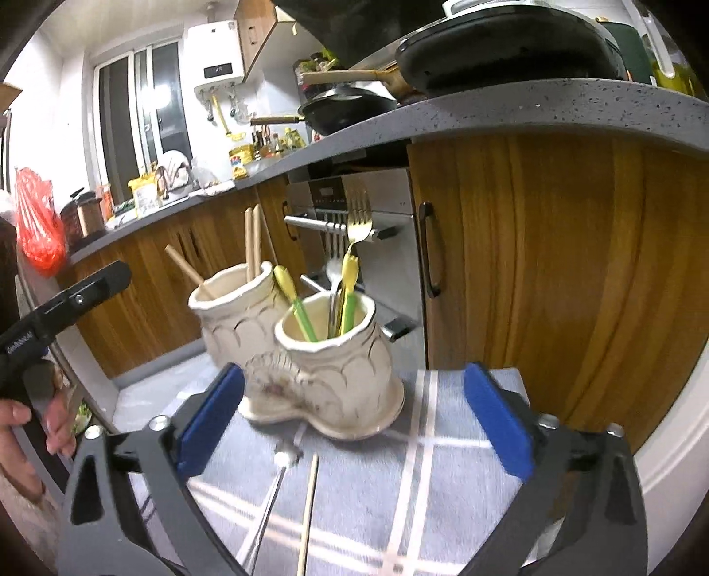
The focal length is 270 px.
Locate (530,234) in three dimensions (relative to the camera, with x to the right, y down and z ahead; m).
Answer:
(0.197, -0.062, 0.250)

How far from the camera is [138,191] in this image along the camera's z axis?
1244 mm

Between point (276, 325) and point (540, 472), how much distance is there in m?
0.200

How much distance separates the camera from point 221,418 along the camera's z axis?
82mm

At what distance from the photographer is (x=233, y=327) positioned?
0.202 m

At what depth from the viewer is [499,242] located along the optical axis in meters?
0.293

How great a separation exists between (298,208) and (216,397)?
810 millimetres

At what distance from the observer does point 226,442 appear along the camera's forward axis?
0.242 m

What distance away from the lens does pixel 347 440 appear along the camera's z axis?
0.232 metres

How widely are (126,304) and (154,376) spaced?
442mm

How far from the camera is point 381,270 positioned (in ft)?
1.823

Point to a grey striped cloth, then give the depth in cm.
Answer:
(421,488), 17.2 cm

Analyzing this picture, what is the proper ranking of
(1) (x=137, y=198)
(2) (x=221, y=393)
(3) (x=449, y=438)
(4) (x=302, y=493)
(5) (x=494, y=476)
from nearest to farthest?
1. (2) (x=221, y=393)
2. (5) (x=494, y=476)
3. (4) (x=302, y=493)
4. (3) (x=449, y=438)
5. (1) (x=137, y=198)

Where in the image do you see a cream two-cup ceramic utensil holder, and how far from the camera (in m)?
(310,368), 0.189 m

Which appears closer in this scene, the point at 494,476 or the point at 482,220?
the point at 494,476

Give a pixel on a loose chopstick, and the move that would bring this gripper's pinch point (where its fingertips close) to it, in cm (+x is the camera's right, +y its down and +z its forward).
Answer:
[308, 514], offset (-3.6, 14.5, 3.4)

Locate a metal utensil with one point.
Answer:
(270, 501)

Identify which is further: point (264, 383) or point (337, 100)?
point (337, 100)

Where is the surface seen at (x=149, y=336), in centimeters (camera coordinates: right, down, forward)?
(-105.2, 23.7, 112.5)

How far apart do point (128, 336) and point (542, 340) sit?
1.615 meters

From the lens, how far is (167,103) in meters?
1.275
